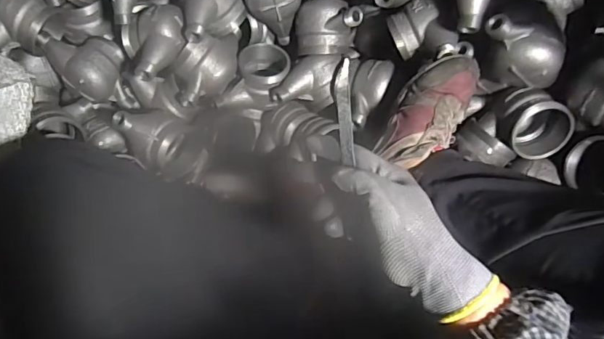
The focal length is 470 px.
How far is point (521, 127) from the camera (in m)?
0.593
